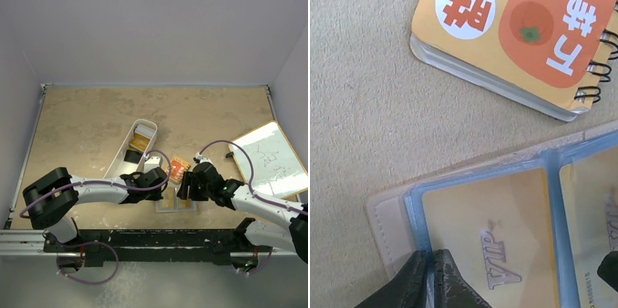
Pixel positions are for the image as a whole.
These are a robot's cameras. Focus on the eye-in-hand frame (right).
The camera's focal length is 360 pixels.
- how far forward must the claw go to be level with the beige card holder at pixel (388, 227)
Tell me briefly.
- Approximately 8 millimetres.
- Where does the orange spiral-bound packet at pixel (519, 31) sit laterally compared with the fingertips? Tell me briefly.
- 34 millimetres right, roughly.
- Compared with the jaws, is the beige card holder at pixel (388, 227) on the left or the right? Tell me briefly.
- The beige card holder at pixel (388, 227)? left.
